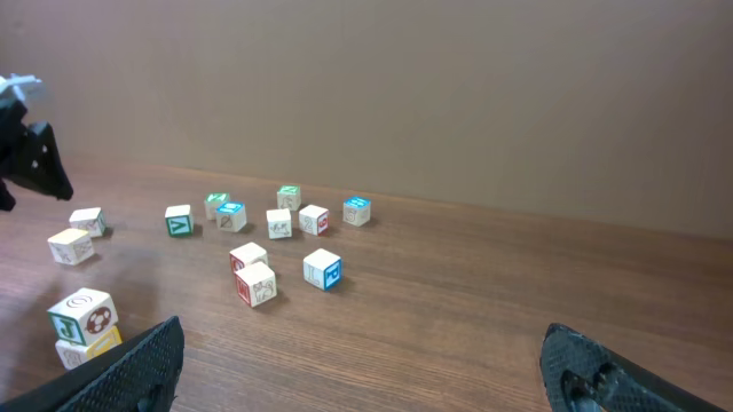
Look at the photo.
From the camera's view, the pale cube near column 83, row 315 is not on which side of the blue-faced cube near column 322, row 262: left or right?
right
To line the blue-faced cube near column 322, row 262 up horizontally with the pale cube near column 83, row 315 in the image, which way should it slide, left or right?
left
